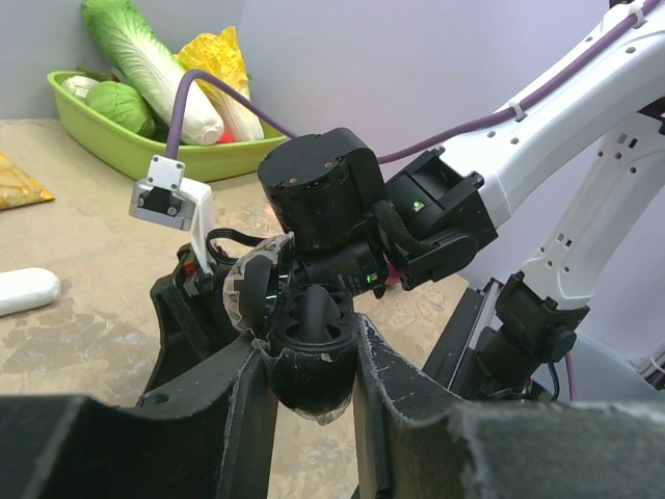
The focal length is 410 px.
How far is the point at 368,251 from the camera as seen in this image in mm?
271

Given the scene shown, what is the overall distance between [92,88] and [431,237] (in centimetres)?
56.0

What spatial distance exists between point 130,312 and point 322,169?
0.919 ft

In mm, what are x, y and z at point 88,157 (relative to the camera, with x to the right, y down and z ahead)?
(-376, -143, 602)

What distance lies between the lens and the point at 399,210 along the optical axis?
29.0 centimetres

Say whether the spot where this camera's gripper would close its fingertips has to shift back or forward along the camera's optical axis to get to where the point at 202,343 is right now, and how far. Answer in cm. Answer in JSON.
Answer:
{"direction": "forward", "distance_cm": 10.7}

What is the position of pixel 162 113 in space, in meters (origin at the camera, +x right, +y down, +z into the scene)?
(-0.257, -0.202, 0.585)

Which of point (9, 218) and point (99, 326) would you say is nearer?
point (99, 326)

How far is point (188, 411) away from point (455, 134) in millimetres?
297

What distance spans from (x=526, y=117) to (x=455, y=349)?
35.8 cm

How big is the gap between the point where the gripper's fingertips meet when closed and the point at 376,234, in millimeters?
136

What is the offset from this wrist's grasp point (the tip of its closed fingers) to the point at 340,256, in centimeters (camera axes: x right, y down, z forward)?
(0.9, -2.2, 11.8)

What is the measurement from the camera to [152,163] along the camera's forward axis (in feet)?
0.809

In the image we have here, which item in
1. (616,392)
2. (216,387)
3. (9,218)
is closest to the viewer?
(216,387)

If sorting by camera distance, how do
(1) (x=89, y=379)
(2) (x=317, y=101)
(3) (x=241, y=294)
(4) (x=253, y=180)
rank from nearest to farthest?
(3) (x=241, y=294), (1) (x=89, y=379), (4) (x=253, y=180), (2) (x=317, y=101)

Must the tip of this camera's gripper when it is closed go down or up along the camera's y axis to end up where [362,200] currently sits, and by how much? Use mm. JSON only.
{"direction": "up", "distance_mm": 57}

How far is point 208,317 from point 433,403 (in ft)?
0.713

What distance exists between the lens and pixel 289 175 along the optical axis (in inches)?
9.07

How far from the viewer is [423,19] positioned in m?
0.697

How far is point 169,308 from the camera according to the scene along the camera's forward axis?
24.6 centimetres

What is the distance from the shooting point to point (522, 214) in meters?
0.722

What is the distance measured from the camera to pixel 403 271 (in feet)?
0.915

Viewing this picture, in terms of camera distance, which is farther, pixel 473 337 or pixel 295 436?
pixel 473 337

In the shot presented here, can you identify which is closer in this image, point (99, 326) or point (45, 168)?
point (99, 326)

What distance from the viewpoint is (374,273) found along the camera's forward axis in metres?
0.278

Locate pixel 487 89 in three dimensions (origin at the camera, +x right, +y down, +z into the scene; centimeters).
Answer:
(25.2, -27.5, 68.1)

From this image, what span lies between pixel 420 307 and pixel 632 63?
411 millimetres
